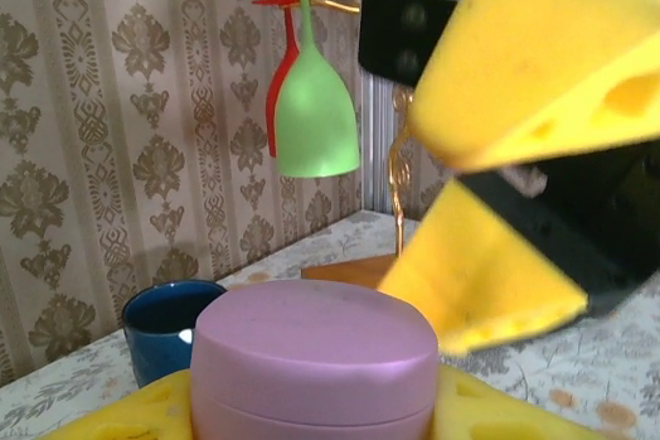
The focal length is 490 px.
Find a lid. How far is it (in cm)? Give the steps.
Pixel: (300, 351)
Edges: (195, 343), (437, 361)
Apparent span = √((437 − 195)² + (361 − 343)²) = 243 px
Physical span ≈ 3.5 cm
Distance from the camera = focal length × physical span / apparent span = 490 × 3.5 / 243 = 7.1 cm
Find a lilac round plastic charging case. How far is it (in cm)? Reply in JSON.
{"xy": [315, 372], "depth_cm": 6.1}
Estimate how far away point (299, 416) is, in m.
0.061
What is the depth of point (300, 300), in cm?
8.4
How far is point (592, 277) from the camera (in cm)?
14.2
